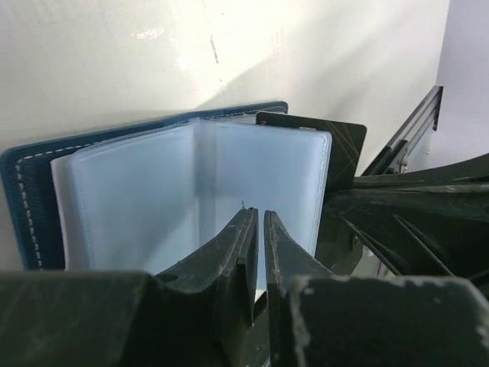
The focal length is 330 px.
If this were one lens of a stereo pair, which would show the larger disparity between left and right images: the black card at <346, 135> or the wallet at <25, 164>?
the wallet
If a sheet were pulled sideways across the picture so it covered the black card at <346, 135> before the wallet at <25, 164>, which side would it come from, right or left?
right
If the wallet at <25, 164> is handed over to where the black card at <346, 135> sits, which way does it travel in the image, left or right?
right
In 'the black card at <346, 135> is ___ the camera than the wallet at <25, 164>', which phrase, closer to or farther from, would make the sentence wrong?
closer to
